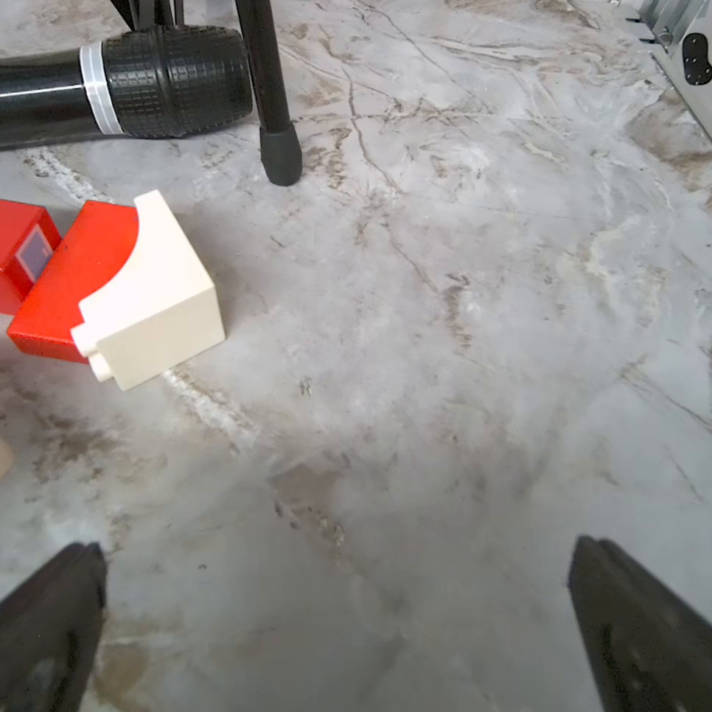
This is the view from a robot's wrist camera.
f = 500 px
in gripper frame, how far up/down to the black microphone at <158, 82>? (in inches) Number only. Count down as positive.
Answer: -2.6
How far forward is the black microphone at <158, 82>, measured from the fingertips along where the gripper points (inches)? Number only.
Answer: 6.4
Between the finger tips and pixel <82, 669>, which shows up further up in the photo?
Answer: the finger tips
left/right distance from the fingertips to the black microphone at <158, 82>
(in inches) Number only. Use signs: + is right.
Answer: -3.2
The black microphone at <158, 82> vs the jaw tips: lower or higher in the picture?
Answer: higher
